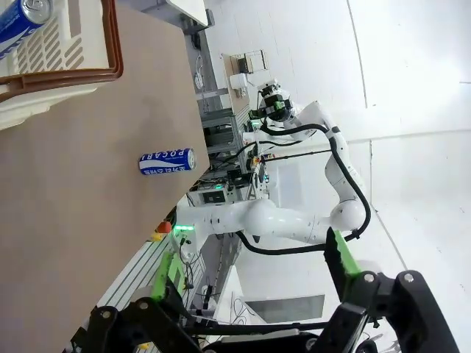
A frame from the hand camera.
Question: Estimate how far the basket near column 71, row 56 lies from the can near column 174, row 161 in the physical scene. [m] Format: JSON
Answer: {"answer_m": 0.368}

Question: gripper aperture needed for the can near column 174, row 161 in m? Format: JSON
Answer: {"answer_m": 0.048}

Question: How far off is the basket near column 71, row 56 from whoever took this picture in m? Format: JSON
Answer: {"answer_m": 0.241}

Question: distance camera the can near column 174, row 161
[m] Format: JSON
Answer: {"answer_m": 0.593}

